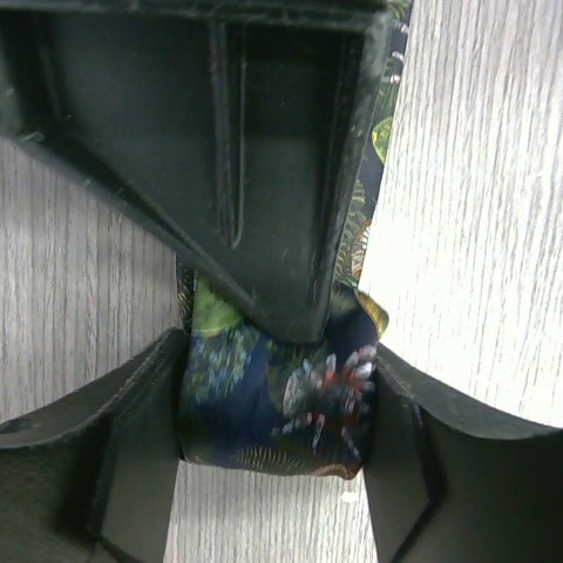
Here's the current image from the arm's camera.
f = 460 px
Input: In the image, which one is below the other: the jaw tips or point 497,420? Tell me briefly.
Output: In the image, point 497,420 is below the jaw tips.
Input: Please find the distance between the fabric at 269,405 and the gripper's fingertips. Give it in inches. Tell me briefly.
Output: Approximately 1.6 in.
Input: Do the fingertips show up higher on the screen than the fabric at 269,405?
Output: Yes.
